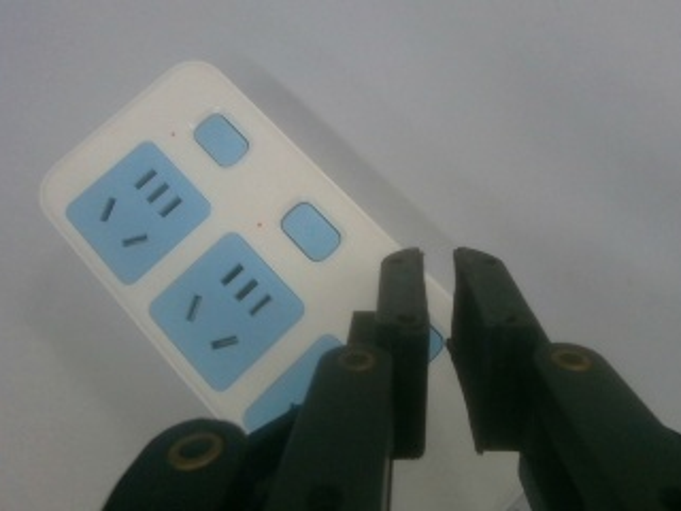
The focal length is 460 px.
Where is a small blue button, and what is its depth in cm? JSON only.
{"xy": [220, 139], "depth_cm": 14.4}
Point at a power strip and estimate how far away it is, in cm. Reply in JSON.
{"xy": [233, 250], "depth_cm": 13.6}
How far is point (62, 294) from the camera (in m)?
0.164
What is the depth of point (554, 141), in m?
0.172
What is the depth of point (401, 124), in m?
0.174
